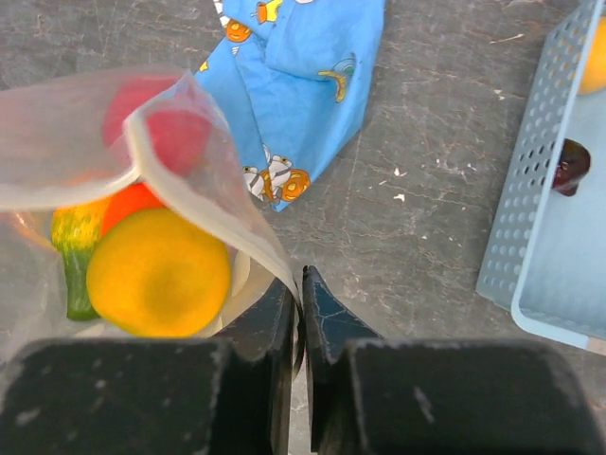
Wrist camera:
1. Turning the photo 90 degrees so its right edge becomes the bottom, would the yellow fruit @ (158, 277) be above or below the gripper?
above
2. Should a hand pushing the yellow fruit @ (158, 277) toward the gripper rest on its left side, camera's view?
yes
